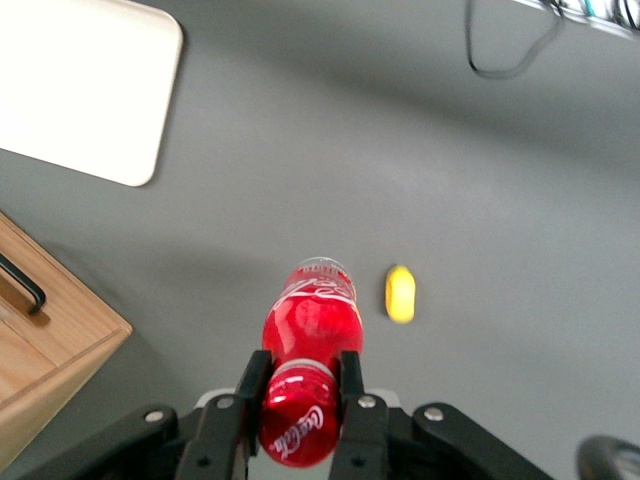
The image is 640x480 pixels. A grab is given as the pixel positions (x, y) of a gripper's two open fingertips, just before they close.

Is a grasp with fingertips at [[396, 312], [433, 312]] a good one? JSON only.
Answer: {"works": false, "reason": "finger_hits_object"}

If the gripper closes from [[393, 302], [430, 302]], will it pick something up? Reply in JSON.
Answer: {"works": false, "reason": "finger_hits_object"}

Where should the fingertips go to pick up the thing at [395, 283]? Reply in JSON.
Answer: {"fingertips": [[380, 291], [416, 292]]}

